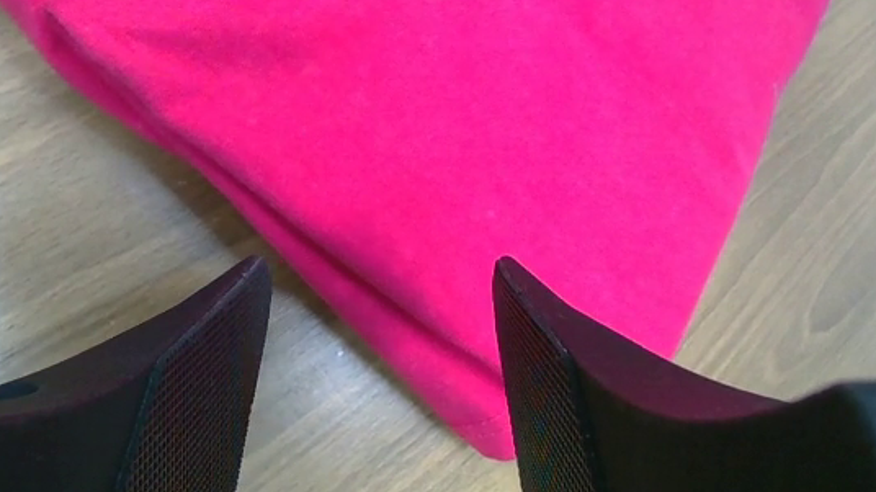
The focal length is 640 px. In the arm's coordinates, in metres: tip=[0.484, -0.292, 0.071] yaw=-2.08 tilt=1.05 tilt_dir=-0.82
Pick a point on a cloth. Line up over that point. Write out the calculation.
Cloth: at (453, 30)
Going straight down, the gripper lands at: (325, 267)
Error right in the picture ≈ 0.039 m
Error up in the picture ≈ 0.073 m
Picture right, in the arm's axes = (cos(yaw), sin(yaw)) = (cos(-2.08), sin(-2.08)) = (-0.487, -0.873)
Picture up, in the arm's axes = (-sin(yaw), cos(yaw)) = (0.873, -0.487)
Move = error right * picture right + error up * picture up = 0.039 * (-0.487, -0.873) + 0.073 * (0.873, -0.487) = (0.045, -0.070) m
New position = tip + move = (0.484, -0.292) + (0.045, -0.070) = (0.529, -0.362) m
Length of the move = sqrt(0.045^2 + (-0.070)^2) = 0.083 m
Lined up to begin with (within 0.02 m)? 0.083 >= 0.02, so no
